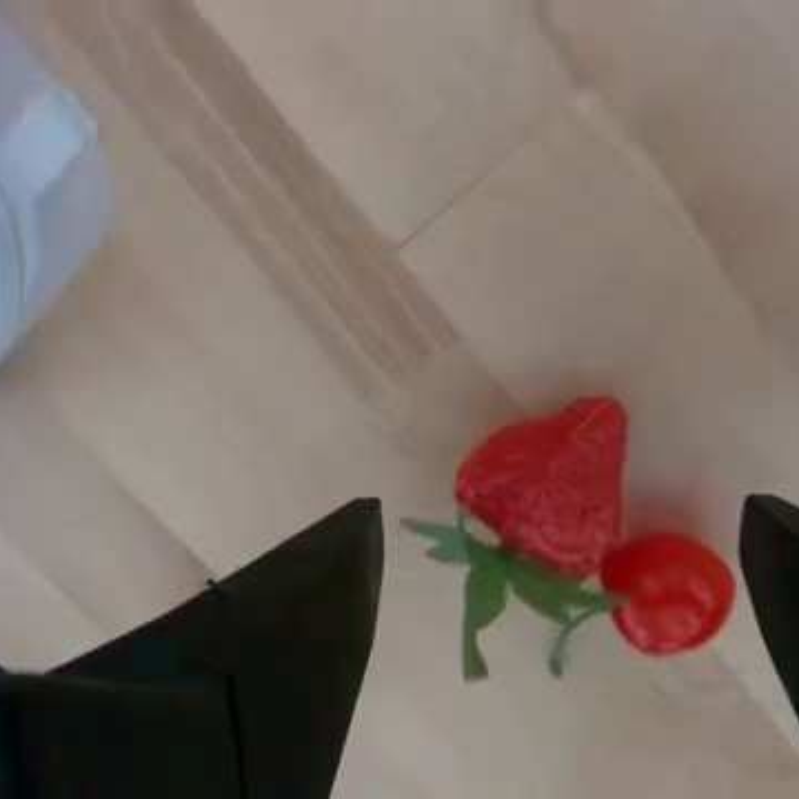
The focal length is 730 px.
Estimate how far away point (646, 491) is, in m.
0.15
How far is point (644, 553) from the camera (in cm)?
14.7
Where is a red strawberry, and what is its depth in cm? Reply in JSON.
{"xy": [547, 482], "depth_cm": 12.9}
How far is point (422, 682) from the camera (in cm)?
19.3
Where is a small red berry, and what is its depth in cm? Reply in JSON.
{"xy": [669, 589], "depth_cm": 14.2}
